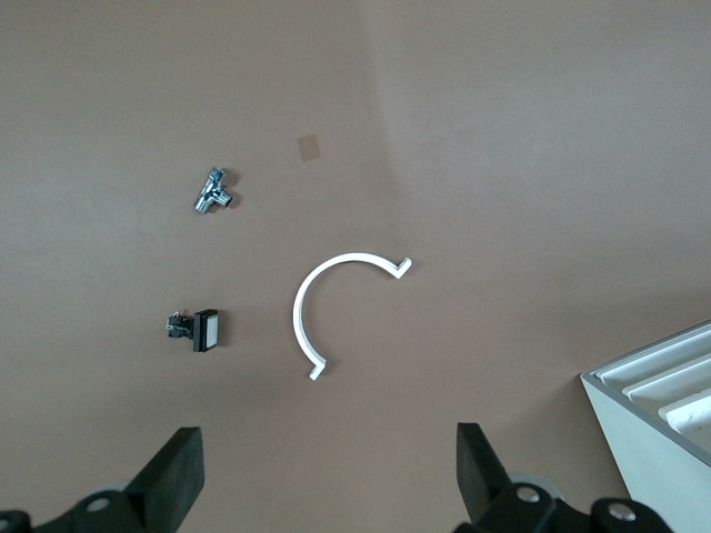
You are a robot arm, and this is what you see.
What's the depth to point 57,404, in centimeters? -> 58.4 cm.
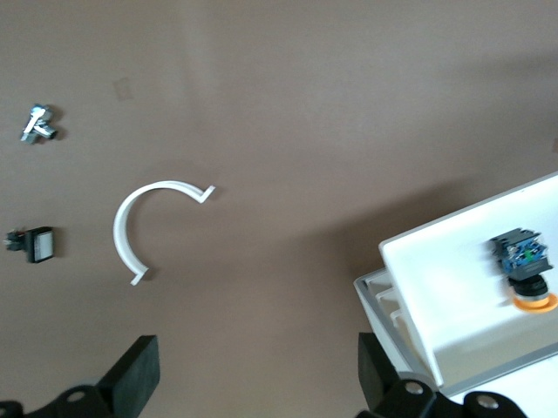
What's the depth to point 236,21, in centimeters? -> 47.8 cm.
